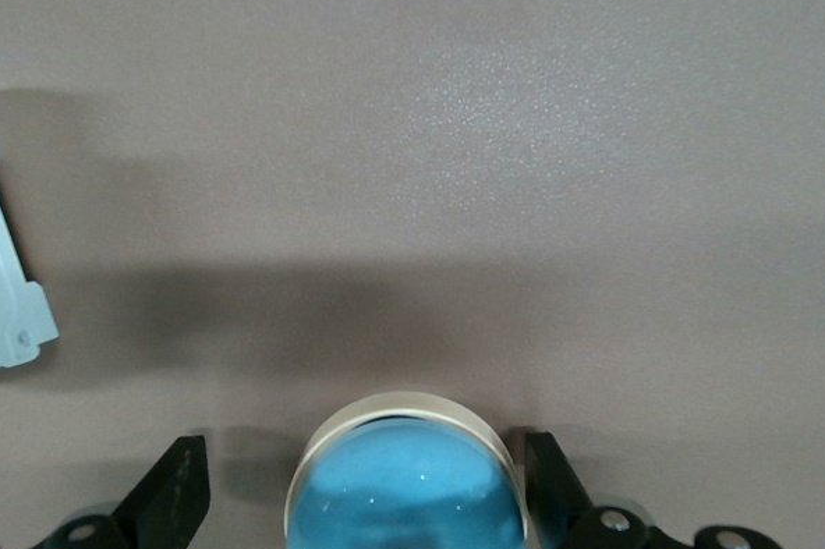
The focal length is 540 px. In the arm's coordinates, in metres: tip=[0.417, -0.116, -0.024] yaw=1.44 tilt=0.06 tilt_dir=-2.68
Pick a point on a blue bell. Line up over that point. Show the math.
Blue bell: pixel (406, 498)
Where the gripper would land: (366, 445)
Offset right in the image ≈ 0.012 m
Offset up in the image ≈ 0.006 m (as if seen from straight overhead; perspective puts the point's pixel below the landing spot)
Image right, in the arm's axes = (cos(yaw), sin(yaw)) = (cos(1.44), sin(1.44)) = (0.130, 0.991)
Image up, in the arm's axes = (-sin(yaw), cos(yaw)) = (-0.991, 0.130)
Move = offset right × image right + offset up × image up = 0.012 × (0.130, 0.991) + 0.006 × (-0.991, 0.130) = (-0.004, 0.013) m
Goal = tip + move = (0.417, -0.116) + (-0.004, 0.013) = (0.413, -0.103) m
Length of the move = √((-0.004)² + 0.013²) = 0.014 m
Already lined up (within 0.02 m)? 0.014 < 0.02, so yes
